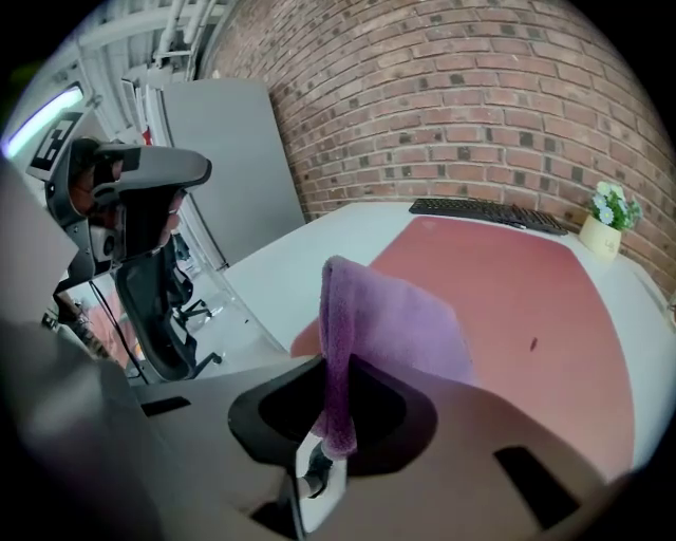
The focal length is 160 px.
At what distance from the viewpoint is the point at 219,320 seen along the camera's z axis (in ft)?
4.581

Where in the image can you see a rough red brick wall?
(475, 105)

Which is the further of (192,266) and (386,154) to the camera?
(192,266)

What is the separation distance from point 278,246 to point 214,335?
1436 millimetres

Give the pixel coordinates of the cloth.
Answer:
(391, 317)

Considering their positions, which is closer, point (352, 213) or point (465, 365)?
point (465, 365)

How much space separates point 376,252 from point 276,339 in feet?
0.721

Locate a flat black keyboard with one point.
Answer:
(485, 213)

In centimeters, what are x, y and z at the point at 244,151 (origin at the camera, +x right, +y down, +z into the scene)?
(-41.1, -54.4, 53.0)

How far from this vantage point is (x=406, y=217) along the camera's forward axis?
0.412 m

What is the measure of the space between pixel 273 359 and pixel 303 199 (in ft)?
3.453

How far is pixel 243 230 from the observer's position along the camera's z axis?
0.639 metres

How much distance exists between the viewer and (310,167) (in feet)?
2.388

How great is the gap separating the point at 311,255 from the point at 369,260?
0.436 feet

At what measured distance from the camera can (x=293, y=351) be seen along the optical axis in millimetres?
157

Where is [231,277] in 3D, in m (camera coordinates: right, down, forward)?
(-0.260, 0.003, 0.346)

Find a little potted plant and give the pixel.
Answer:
(603,227)

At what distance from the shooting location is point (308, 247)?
37.4 cm

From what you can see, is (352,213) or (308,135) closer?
(352,213)

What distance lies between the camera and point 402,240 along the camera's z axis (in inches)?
11.89

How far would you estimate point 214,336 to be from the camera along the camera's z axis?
122.7cm
